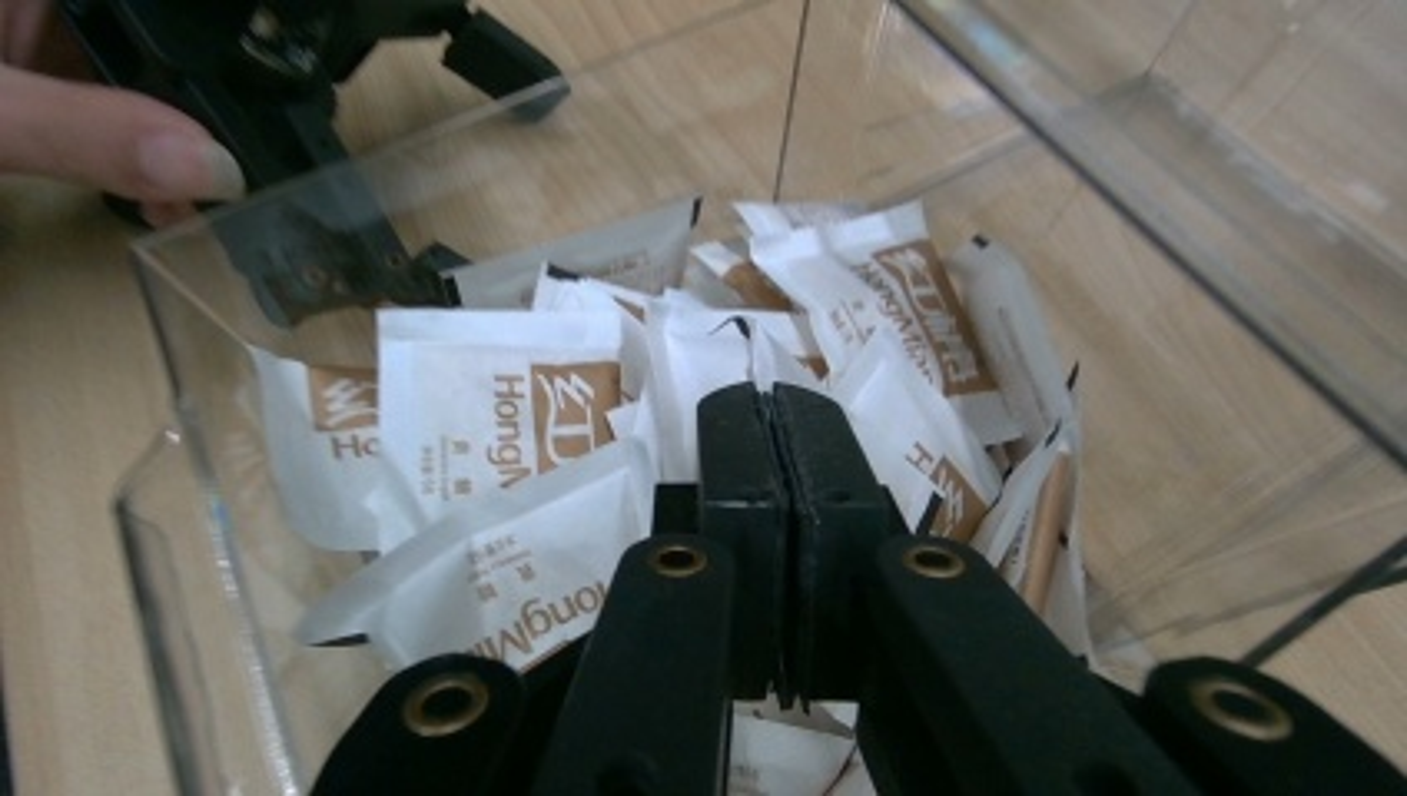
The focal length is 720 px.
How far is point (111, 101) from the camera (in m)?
0.153
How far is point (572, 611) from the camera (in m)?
0.127
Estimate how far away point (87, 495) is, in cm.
20.6
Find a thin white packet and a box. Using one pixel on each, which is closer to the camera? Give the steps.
Thin white packet: at (499, 379), depth ≈ 14.8 cm
Box: at (1139, 137), depth ≈ 27.9 cm
Compare the depths: 14.8 < 27.9
Closer: thin white packet
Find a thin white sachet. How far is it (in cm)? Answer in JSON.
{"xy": [857, 270], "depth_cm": 17.6}
